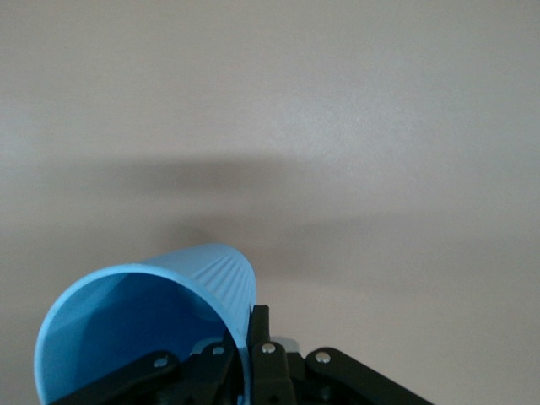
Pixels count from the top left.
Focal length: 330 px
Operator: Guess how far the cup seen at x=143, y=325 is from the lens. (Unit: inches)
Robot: Around 7.2 inches.
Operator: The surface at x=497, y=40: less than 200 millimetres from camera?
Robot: no
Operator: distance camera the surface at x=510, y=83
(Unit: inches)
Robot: 10.5 inches from the camera.
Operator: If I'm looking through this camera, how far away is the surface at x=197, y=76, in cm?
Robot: 27.0 centimetres from the camera.
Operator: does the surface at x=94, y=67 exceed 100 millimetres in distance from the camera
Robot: yes
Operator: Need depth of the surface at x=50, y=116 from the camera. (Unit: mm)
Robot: 275 millimetres, roughly.
